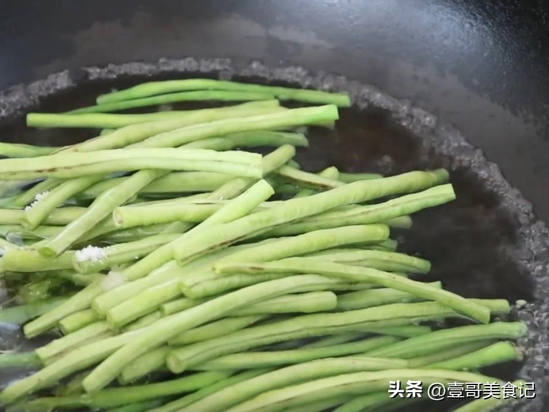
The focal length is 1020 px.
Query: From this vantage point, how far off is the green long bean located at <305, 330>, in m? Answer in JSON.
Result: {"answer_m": 0.279}
